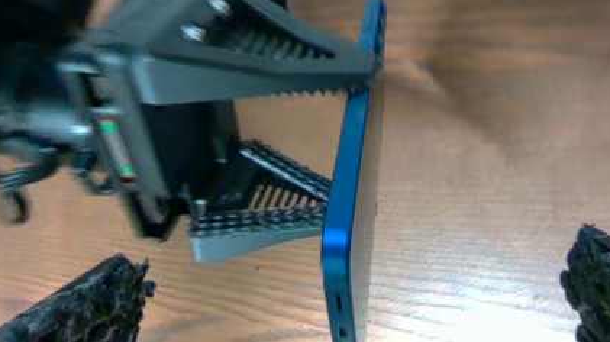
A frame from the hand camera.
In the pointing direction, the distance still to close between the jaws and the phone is 1.0 inches.
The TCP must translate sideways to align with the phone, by 0.1 inches to the right.
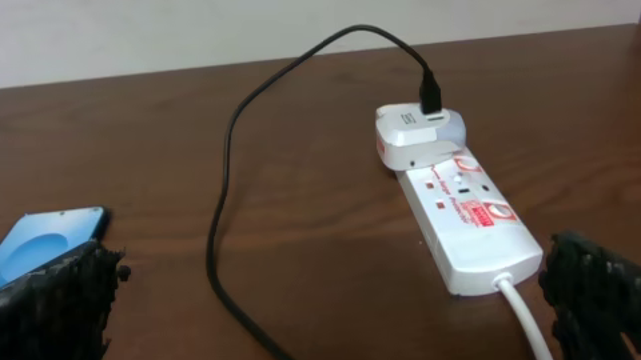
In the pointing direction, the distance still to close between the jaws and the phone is 7.8 inches.
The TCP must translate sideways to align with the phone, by 8.4 inches to the left.
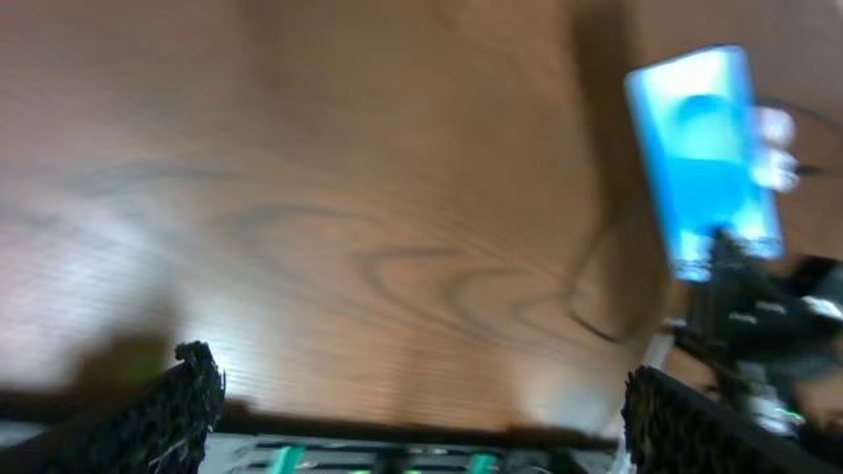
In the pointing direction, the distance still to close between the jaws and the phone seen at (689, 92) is 9.2 inches.
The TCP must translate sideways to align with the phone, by 7.2 inches to the right.
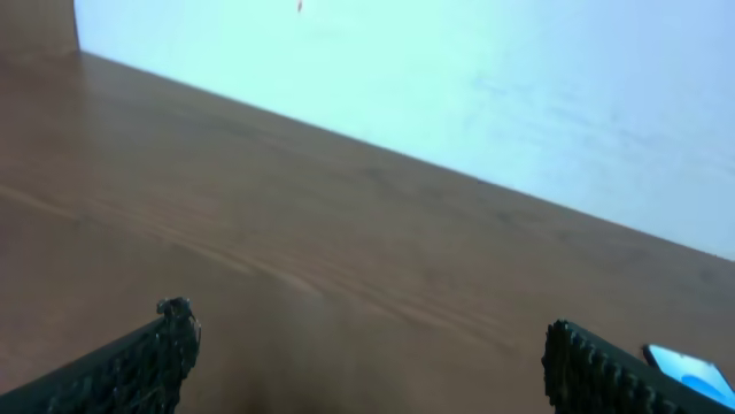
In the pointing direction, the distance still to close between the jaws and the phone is 7.1 inches.
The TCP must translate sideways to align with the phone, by 12.3 inches to the right.
